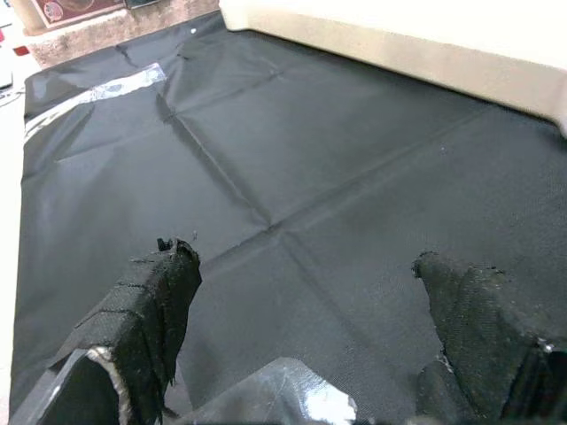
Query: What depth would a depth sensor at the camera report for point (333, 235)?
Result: 19.1cm
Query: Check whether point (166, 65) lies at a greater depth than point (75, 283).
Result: yes
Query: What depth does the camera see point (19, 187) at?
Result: 29.2cm
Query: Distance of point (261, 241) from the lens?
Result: 19.6cm
